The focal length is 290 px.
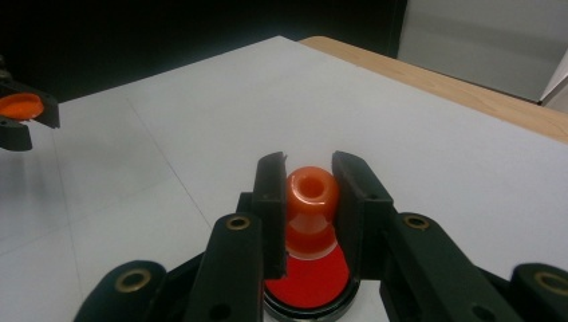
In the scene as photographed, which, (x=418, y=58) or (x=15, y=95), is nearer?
(x=15, y=95)

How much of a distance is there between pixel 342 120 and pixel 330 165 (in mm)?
77

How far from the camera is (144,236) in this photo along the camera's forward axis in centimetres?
22.2

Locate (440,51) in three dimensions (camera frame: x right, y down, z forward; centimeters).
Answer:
(81.1, -56.4, 149.9)

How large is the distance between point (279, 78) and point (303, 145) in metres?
0.16

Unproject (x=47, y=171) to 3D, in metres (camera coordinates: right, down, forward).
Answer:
(-0.238, 0.011, 0.292)

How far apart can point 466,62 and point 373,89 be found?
54.43 inches

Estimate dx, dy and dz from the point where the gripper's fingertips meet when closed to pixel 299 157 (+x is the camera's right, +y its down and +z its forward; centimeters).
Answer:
(0.6, -0.9, 16.7)

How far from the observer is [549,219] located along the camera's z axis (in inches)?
8.11

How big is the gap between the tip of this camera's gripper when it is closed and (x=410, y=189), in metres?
0.16

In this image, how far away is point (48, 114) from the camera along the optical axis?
0.21 metres

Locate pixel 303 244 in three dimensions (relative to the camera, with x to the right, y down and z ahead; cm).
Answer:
(0.6, 2.7, 9.3)

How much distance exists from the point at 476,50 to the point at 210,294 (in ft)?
5.64

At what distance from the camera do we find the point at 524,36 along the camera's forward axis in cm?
124.2

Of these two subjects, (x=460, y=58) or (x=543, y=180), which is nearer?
(x=543, y=180)

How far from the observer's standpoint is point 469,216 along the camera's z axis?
214 mm

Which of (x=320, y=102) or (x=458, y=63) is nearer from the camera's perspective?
(x=320, y=102)

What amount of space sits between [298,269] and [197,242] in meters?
0.08

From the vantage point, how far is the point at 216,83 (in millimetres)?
414

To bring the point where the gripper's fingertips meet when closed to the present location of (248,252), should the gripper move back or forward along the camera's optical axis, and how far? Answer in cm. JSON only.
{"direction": "back", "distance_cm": 5.4}

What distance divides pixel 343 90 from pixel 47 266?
0.34 metres

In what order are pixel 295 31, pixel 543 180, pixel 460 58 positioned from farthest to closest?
pixel 460 58 → pixel 295 31 → pixel 543 180

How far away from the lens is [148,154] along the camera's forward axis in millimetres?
301

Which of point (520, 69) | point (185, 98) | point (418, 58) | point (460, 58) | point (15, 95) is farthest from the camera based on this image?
point (418, 58)

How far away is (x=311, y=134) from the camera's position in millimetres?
307

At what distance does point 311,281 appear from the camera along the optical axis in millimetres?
174

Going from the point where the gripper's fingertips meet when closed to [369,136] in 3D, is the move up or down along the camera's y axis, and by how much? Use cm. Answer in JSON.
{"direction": "up", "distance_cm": 3.1}
